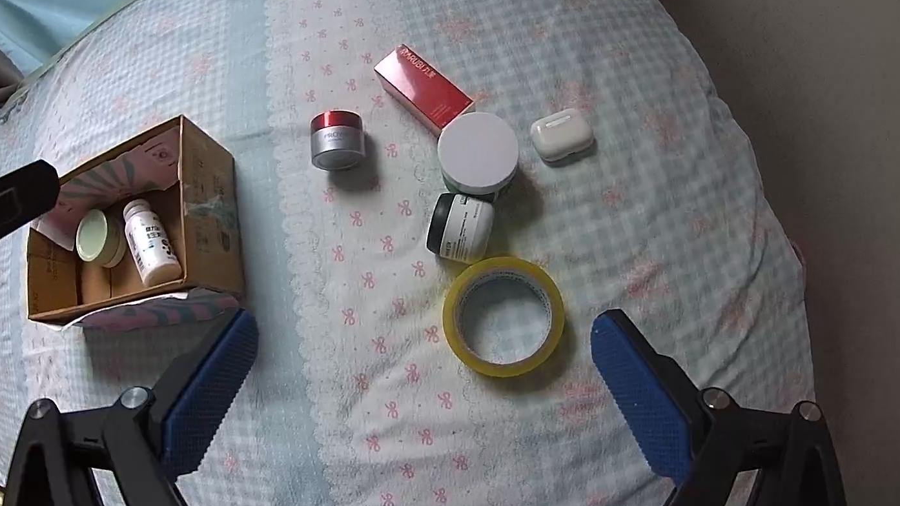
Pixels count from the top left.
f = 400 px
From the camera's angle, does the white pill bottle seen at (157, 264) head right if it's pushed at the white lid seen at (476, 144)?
Yes.
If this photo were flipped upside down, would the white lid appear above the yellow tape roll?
No.
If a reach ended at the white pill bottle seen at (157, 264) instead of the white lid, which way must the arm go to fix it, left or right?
Right.
